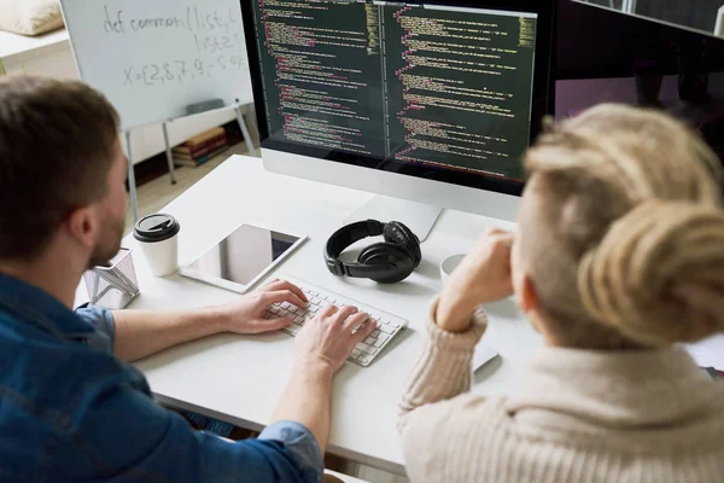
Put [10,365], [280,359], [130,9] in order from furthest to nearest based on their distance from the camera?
[130,9] → [280,359] → [10,365]

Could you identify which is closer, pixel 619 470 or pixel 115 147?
pixel 619 470

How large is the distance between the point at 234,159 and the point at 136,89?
0.62 meters

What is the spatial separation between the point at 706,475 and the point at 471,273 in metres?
0.34

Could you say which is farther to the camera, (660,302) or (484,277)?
(484,277)

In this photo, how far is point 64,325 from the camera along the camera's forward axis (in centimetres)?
85

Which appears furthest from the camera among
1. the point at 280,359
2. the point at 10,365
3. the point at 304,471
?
the point at 280,359

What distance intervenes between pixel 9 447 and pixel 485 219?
994 mm

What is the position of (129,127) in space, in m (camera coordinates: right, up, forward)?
(-0.74, 0.36, 2.22)

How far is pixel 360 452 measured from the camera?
3.13ft

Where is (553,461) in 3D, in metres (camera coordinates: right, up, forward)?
(0.18, -0.21, 0.65)

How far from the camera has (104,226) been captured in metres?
0.93

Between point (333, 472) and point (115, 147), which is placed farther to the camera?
point (333, 472)

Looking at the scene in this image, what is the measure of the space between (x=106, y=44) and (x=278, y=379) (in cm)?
146

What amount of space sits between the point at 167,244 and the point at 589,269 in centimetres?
92

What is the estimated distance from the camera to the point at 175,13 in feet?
6.98

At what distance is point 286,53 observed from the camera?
1369 millimetres

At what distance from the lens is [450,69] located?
1.21 m

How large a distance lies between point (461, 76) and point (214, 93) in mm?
1274

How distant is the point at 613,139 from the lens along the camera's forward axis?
0.60m

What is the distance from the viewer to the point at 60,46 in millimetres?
2781

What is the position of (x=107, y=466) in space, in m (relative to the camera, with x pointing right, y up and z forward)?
(-0.28, -0.25, 0.78)

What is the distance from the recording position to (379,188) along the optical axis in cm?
142
